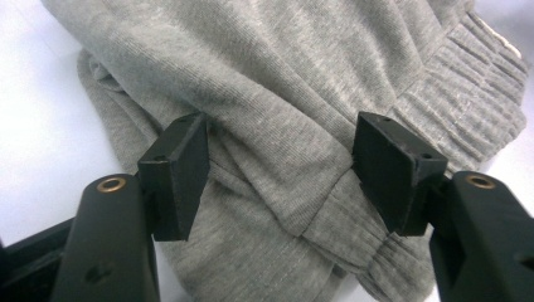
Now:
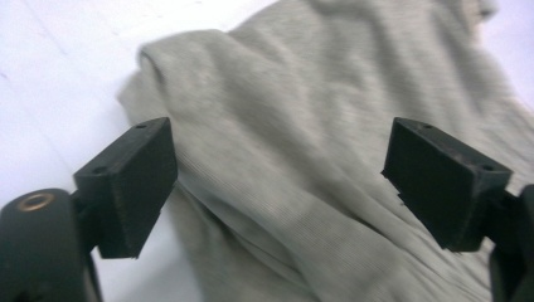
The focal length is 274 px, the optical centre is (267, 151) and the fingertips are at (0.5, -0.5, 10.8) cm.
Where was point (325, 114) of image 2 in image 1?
[277, 22]
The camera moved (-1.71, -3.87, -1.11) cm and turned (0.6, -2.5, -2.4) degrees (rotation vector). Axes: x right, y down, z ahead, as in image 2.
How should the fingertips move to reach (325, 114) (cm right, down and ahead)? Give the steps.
In image 1: (277, 22)
Lens distortion: small
Without the rotation = (277, 22) rotated by (-0.6, 2.5, 2.4) degrees = (294, 26)
Parallax in y = 26 - 114 = -88 px
Pixels from centre = 26 - 151 = -125 px
Depth = (focal length · move down - pixels from centre · move ahead) / parallax = (274 · (-3.87) - (-125) · (-1.11)) / (-88) = (-1060.38 - 138.75) / (-88) = -1199.13 / (-88) = 13.6 cm
Right of the camera = (x - centre x) · depth / focal length = (325 - 267) · 13.6 / 274 = 2.9 cm
Down from the camera = (y - centre y) · depth / focal length = (114 - 151) · 13.6 / 274 = -1.8 cm
From the fingertips = (right, down, depth) - fingertips = (2.9, -1.8, 13.6) - (0.5, -0.5, 10.8) = (2.4, -1.3, 2.8) cm
Is that point where the fingertips would close? no
